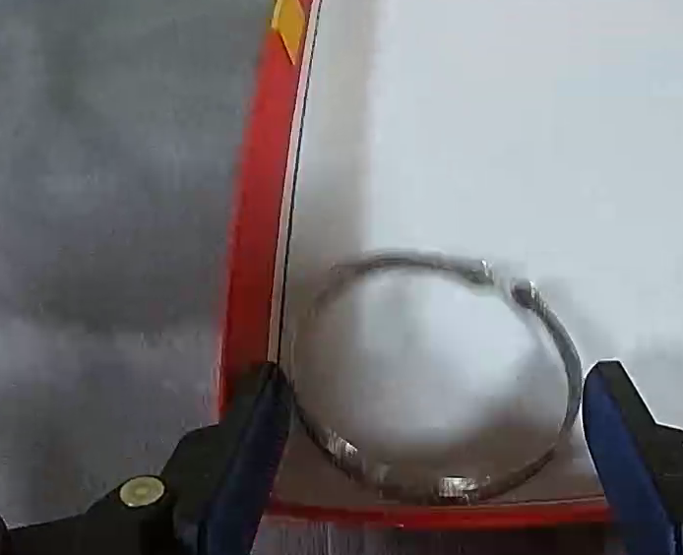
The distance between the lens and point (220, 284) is 16.6 centimeters.
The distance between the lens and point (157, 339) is 15.9 centimeters.
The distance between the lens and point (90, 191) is 18.9 centimeters.
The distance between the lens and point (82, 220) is 18.3 centimeters.
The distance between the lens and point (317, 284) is 15.4 centimeters.
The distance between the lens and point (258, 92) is 15.7 centimeters.
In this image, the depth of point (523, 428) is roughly 12.8 centimeters.
